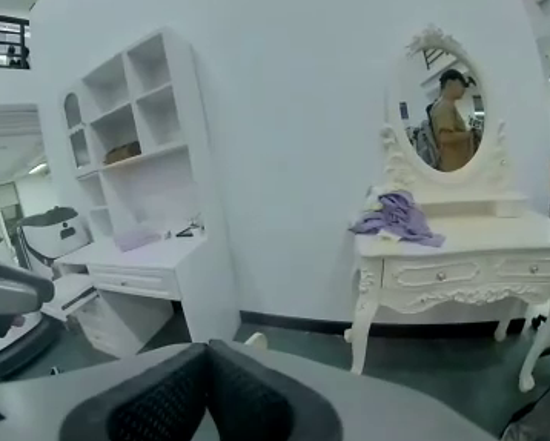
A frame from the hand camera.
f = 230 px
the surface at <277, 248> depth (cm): 139.0
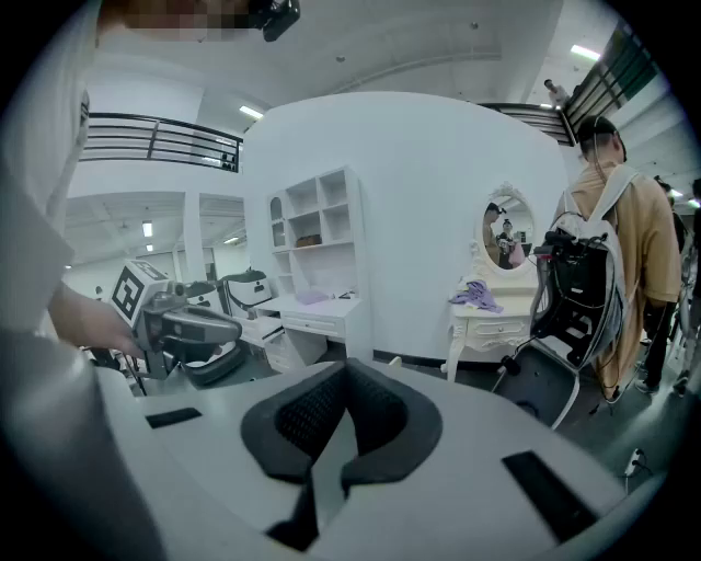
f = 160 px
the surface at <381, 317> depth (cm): 161.4
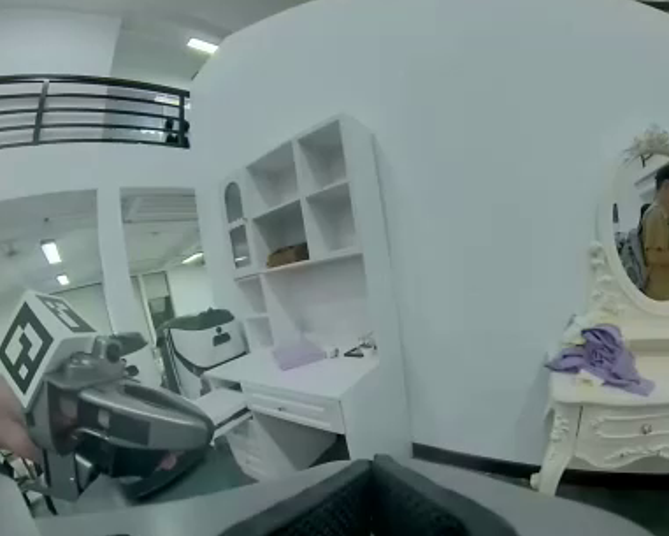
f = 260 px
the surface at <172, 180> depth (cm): 260.8
